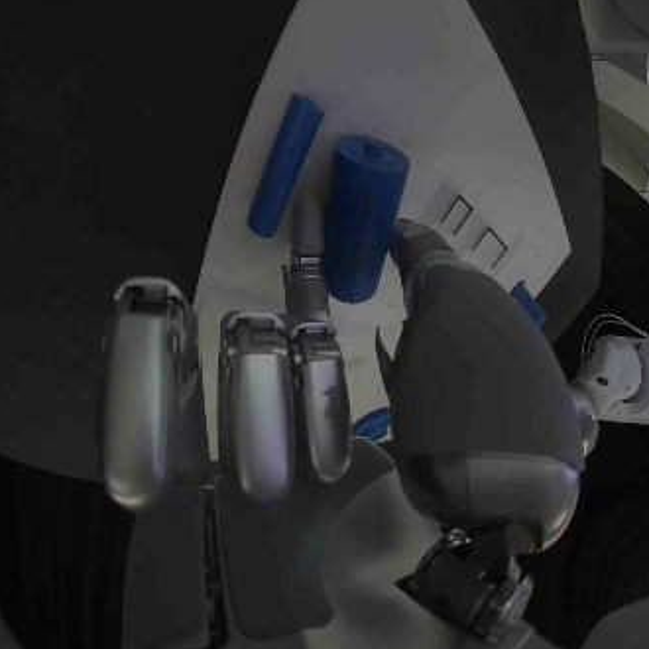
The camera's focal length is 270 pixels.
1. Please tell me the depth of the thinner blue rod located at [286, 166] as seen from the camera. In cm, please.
9.4
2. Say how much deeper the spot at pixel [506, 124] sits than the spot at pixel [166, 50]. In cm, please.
5.5
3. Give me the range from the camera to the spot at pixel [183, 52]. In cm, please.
6.9
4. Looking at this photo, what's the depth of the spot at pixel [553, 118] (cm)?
12.6
